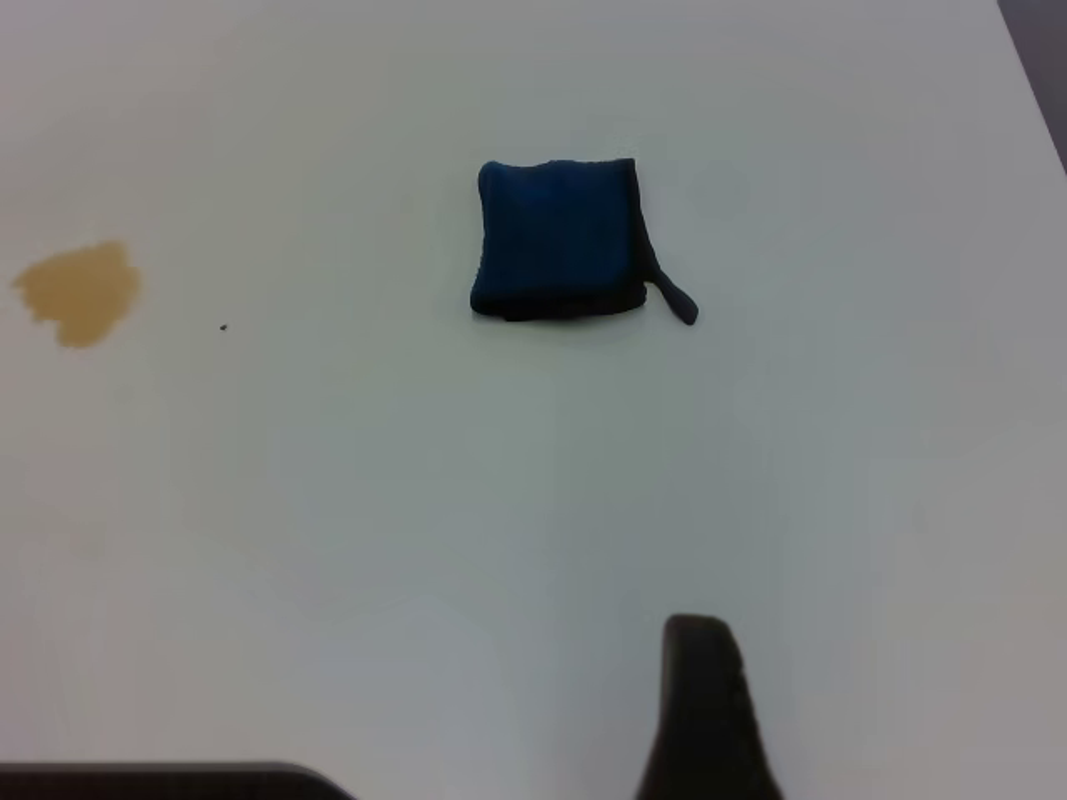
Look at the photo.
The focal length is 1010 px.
What would you say the width of the stain is?
about 2.4 in

